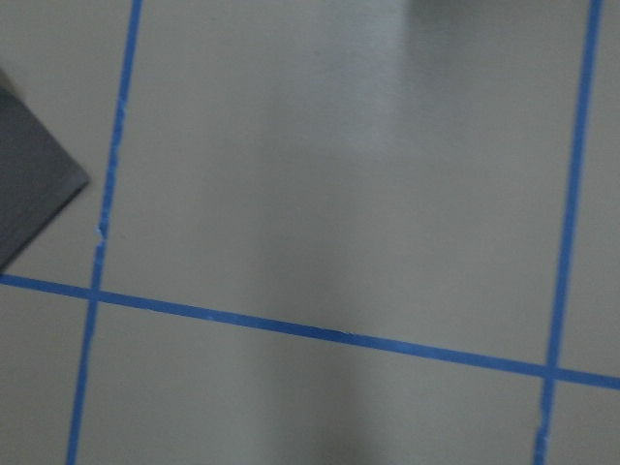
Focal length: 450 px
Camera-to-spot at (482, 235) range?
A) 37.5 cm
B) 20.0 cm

A) 37.5 cm

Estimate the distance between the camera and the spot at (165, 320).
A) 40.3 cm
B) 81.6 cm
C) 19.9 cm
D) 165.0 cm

A) 40.3 cm

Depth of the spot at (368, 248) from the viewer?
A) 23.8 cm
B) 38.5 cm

B) 38.5 cm

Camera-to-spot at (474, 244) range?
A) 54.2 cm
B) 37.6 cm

B) 37.6 cm

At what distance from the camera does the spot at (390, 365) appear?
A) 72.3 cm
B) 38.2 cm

B) 38.2 cm

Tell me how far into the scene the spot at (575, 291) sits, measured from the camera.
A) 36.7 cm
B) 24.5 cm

A) 36.7 cm

